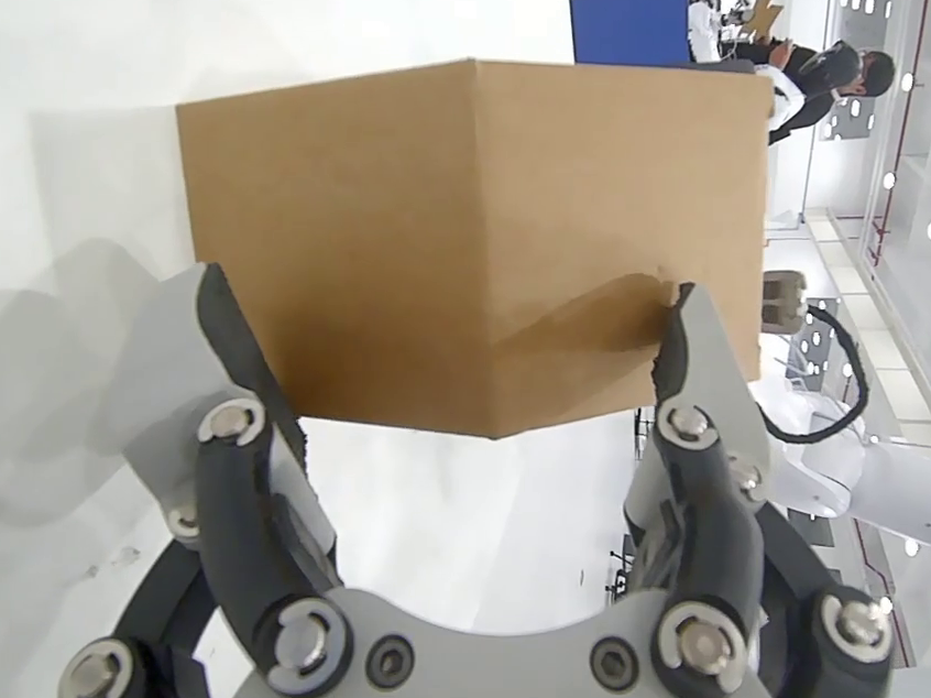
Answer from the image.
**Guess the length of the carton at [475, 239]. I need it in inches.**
5.8

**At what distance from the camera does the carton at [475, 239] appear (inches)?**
4.1

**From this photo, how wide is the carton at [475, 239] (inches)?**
3.0

